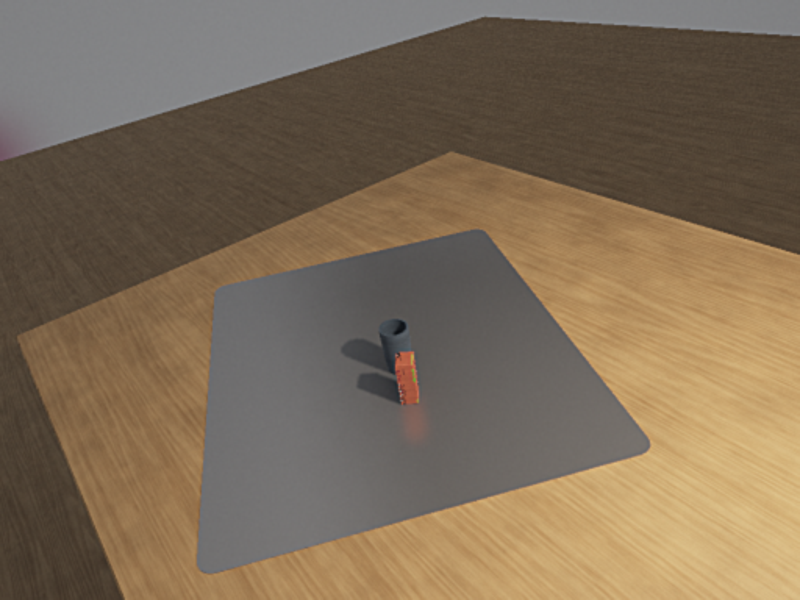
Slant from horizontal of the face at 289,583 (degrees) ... 0
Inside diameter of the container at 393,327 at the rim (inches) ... 1
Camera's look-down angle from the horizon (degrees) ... 33
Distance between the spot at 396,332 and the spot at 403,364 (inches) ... 3
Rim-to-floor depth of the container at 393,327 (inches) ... 2
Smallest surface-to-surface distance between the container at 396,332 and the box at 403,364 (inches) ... 1
